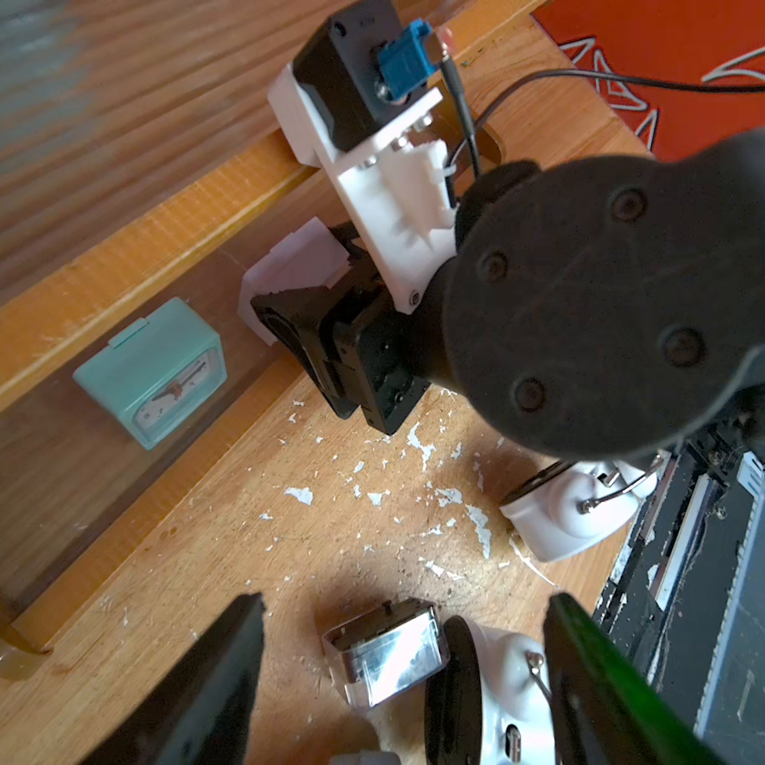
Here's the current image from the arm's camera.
Question: The teal cube clock at (157,371) left of the gripper?
Answer: Yes

Question: how much sideways and how much vertical for the gripper to target the dark cube clock at (386,651)
In metres, please.
Answer: Left by 0.01 metres / down by 0.13 metres

Question: Forward gap along the gripper's pointing direction between gripper tips and the dark cube clock at (386,651)? In metres, please.
Answer: 0.07 metres

